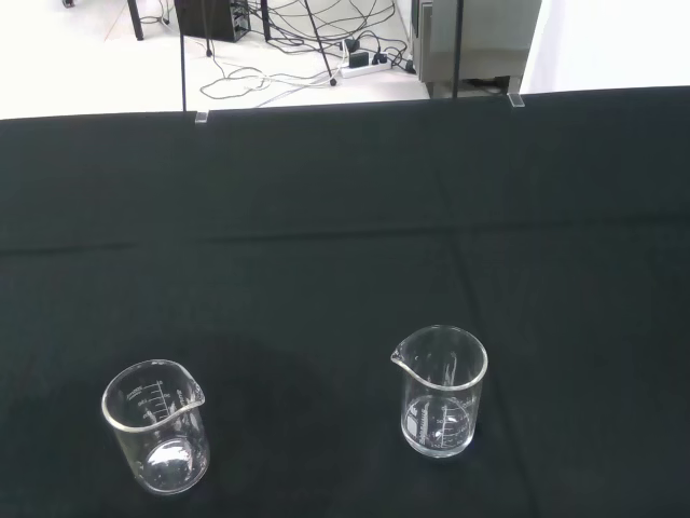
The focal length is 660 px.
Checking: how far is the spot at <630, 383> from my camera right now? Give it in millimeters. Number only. 622
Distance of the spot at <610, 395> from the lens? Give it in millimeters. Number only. 612
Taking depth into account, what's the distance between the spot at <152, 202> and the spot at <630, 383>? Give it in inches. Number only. 23.7
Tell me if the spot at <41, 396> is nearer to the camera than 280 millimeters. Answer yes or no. no
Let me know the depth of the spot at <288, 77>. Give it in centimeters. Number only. 247.1
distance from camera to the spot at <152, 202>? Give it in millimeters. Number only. 862
